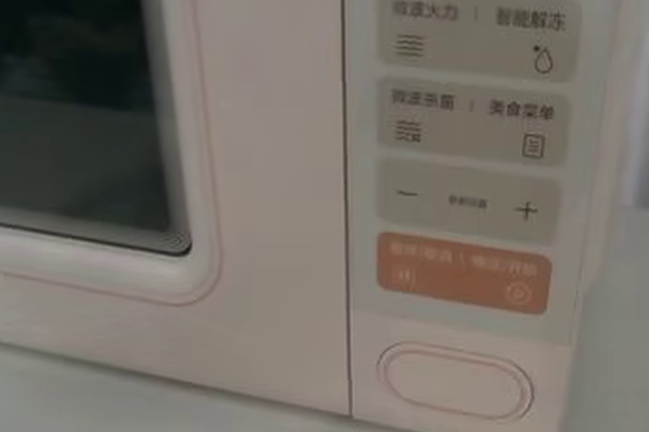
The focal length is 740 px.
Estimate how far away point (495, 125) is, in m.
0.221
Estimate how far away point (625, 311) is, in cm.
39.0
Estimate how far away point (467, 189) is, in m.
0.232
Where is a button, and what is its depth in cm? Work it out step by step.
Pixel: (437, 378)
Edges: (380, 368), (534, 396)
Size in pixels = √((534 − 380)² + (396 − 368)²) = 157 px
Actual size ≈ 5.7 cm
Depth = focal length × actual size / size in pixels = 740 × 5.7 / 157 = 26.9 cm
